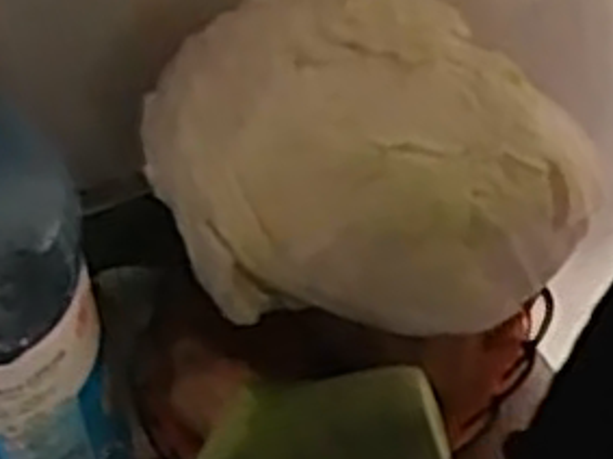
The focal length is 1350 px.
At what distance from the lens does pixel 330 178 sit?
533mm

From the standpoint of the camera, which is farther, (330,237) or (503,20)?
(503,20)

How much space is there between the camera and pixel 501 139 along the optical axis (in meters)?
0.551

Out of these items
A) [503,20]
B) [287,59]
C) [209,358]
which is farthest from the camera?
[503,20]

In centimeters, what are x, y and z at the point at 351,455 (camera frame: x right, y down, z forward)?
(1.8, 9.1, 54.3)

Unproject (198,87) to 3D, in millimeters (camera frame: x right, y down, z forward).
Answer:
(-45, -59, 564)

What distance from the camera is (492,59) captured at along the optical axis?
582mm

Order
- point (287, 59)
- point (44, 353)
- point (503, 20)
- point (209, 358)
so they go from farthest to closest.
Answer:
point (503, 20), point (209, 358), point (287, 59), point (44, 353)

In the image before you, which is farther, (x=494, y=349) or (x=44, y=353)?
(x=494, y=349)

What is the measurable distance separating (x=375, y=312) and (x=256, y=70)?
11.3cm

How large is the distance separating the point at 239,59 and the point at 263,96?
0.022 meters

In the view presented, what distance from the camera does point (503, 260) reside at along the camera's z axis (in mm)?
560

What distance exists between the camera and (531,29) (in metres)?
0.736

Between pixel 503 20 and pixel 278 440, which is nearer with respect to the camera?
pixel 278 440

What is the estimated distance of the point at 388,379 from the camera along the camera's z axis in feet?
1.808

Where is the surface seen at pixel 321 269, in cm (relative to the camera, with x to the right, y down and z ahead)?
(0.6, 1.6, 55.1)

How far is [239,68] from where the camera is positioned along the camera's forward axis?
55.5cm

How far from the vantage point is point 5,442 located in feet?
1.722

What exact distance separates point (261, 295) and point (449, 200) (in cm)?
9.0

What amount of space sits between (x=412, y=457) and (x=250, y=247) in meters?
0.107

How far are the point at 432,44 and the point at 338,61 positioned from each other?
3.9 centimetres

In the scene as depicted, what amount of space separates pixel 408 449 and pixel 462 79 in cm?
15.3

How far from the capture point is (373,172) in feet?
1.751
